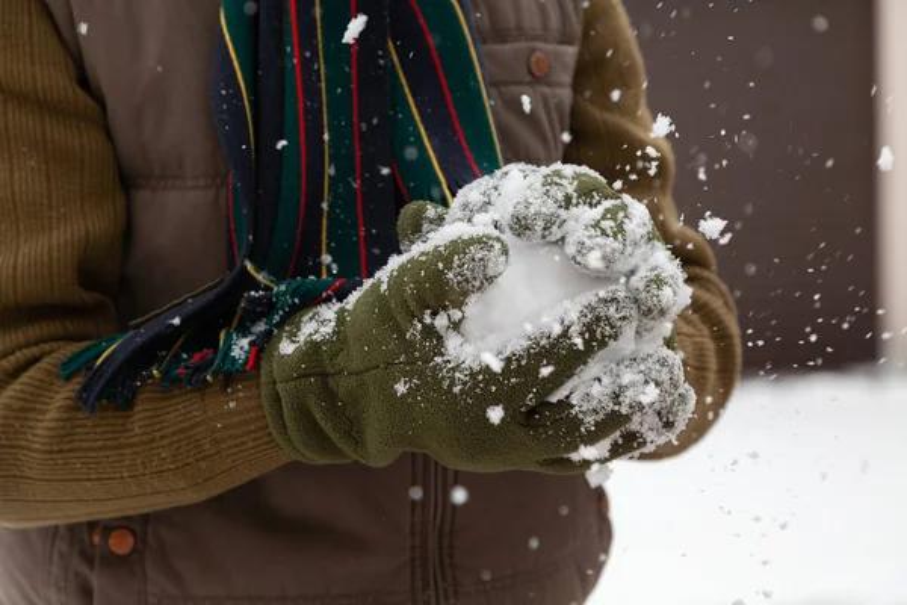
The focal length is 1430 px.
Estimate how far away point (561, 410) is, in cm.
73.3
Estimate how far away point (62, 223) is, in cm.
82.6
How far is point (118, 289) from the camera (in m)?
0.903
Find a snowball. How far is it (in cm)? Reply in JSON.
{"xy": [525, 295], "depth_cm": 73.0}
